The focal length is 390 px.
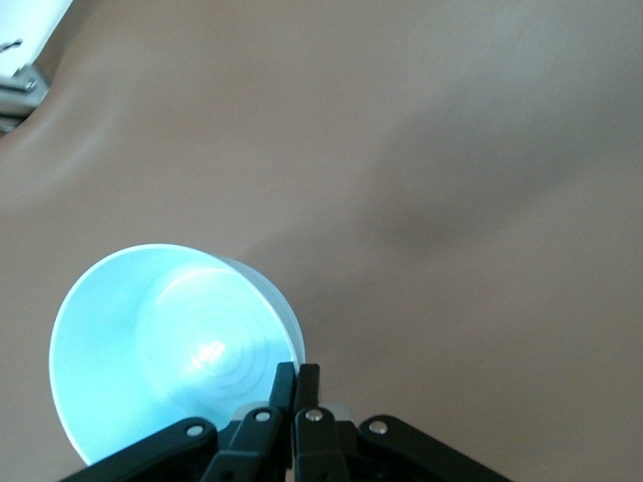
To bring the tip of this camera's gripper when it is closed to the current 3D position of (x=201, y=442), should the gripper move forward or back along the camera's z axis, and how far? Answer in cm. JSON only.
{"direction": "back", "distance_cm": 5.9}

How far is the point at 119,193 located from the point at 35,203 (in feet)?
0.283

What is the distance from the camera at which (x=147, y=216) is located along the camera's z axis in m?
0.392

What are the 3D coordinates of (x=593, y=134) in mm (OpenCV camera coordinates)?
(204, -82, 291)

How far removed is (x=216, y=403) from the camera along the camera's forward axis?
0.200 metres

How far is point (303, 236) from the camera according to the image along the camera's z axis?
0.362 meters

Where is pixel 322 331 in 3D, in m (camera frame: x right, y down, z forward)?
(-0.002, 0.087, 0.378)

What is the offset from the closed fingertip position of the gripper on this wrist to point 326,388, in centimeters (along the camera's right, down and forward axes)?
(1.3, 8.8, 22.8)

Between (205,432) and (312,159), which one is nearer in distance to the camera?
(205,432)

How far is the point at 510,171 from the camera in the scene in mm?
310

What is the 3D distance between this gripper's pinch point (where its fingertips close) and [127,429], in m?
0.083

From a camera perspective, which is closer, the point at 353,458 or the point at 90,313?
the point at 353,458

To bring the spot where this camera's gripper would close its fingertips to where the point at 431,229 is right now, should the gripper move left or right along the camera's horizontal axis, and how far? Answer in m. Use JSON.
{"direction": "right", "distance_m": 0.103}

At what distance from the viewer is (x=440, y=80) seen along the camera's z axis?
0.308m

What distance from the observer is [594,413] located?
334mm

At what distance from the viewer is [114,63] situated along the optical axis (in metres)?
0.360

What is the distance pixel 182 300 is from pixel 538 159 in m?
0.280

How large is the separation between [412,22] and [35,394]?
1.814 ft

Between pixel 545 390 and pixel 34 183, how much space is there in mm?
522

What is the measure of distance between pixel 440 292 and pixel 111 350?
10.23 inches

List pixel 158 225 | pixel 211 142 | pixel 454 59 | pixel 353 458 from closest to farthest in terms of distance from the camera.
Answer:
1. pixel 353 458
2. pixel 454 59
3. pixel 211 142
4. pixel 158 225

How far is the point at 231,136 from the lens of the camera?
0.358 m

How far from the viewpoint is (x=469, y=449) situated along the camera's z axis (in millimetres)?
368

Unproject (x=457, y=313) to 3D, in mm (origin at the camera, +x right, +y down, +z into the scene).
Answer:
(118, 63, 344)

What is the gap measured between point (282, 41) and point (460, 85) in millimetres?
153

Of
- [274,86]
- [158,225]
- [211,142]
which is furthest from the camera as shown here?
[158,225]

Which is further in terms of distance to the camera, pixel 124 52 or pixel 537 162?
pixel 124 52
